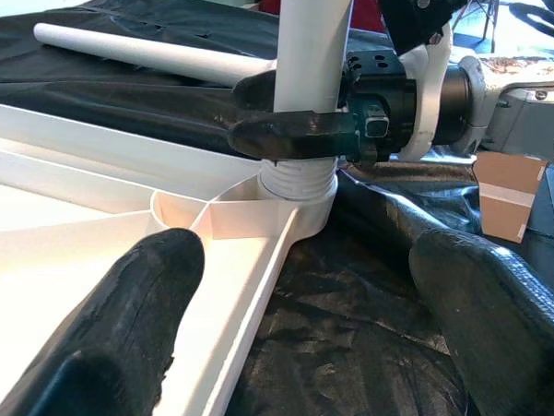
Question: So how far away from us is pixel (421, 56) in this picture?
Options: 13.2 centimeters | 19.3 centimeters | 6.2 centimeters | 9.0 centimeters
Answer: 19.3 centimeters

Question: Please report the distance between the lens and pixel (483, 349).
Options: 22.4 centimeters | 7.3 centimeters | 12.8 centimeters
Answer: 7.3 centimeters

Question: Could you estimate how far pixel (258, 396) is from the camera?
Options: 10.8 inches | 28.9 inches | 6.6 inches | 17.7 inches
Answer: 6.6 inches

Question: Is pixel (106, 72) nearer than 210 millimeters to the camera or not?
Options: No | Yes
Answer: No

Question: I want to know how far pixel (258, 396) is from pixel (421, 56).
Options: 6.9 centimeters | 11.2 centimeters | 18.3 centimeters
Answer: 18.3 centimeters

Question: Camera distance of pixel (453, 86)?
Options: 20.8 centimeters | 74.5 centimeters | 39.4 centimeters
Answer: 20.8 centimeters

